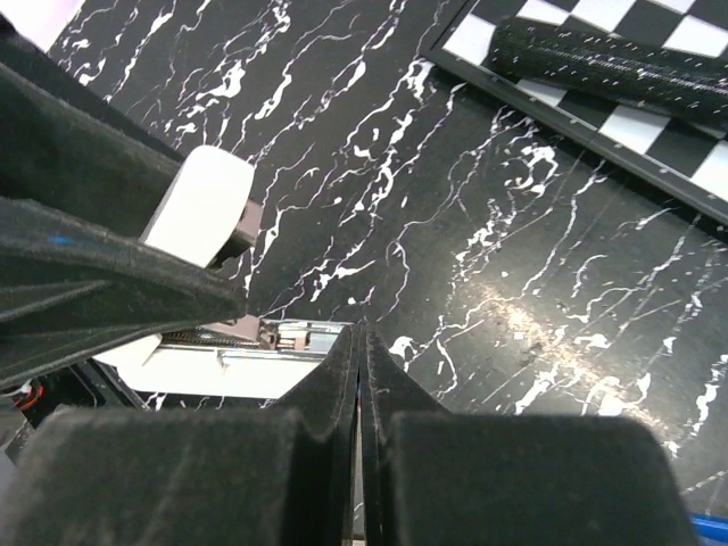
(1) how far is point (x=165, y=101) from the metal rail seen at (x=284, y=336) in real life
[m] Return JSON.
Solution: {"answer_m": 0.387}
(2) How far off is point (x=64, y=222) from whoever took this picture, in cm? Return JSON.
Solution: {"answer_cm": 10.1}
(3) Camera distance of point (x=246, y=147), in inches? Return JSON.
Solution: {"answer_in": 16.8}
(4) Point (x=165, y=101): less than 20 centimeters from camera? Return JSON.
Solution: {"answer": false}
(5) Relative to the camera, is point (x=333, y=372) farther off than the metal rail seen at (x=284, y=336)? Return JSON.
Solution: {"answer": false}
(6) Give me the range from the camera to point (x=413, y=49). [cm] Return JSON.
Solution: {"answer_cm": 40.1}
